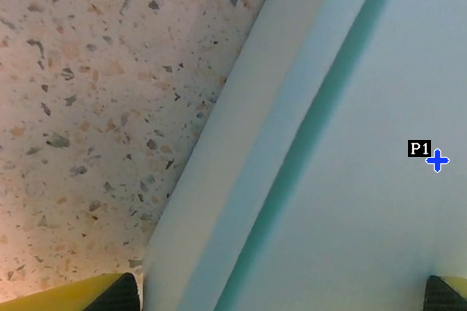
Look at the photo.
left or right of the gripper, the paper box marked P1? right
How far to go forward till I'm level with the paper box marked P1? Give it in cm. 0.6 cm
